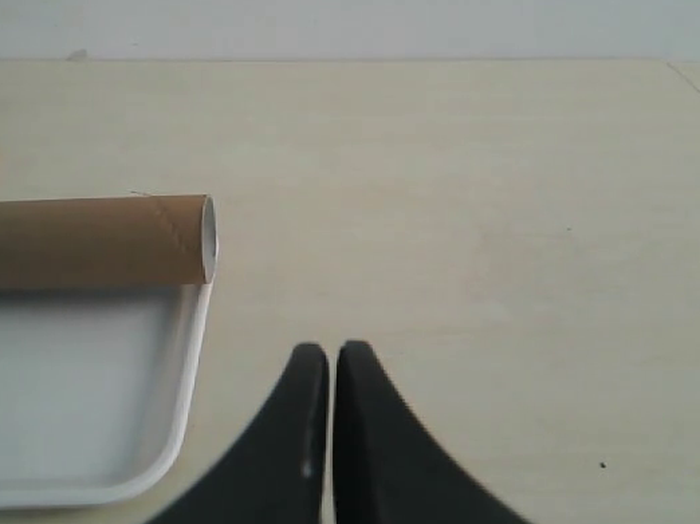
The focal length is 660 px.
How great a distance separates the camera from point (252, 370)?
1.138 ft

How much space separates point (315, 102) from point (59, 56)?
0.870ft

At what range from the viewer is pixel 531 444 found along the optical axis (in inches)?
12.50

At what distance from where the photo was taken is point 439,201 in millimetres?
469

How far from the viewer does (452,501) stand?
72 millimetres

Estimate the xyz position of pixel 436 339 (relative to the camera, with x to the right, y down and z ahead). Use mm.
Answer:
(47, 42, 366)

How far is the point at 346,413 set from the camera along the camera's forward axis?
0.313 feet

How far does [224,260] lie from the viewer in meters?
0.413

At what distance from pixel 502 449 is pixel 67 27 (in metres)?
0.548

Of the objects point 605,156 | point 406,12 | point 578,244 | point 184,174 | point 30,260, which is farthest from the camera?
point 406,12

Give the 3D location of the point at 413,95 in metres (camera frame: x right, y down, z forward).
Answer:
(0.059, -0.153, 0.601)

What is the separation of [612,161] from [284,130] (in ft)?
0.858

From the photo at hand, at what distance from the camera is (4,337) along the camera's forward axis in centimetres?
36.0

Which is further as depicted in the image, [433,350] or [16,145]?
[16,145]

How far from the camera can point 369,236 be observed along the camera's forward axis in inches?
17.16

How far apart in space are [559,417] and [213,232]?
209 millimetres

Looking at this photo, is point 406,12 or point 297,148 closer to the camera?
point 297,148

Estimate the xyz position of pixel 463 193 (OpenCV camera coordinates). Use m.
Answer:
(0.082, -0.050, 0.477)

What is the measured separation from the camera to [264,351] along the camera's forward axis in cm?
35.7

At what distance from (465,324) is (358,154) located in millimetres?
194

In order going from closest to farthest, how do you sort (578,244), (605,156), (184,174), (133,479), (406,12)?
1. (133,479)
2. (578,244)
3. (184,174)
4. (605,156)
5. (406,12)

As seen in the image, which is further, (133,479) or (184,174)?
(184,174)

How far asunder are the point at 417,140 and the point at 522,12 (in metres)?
0.200
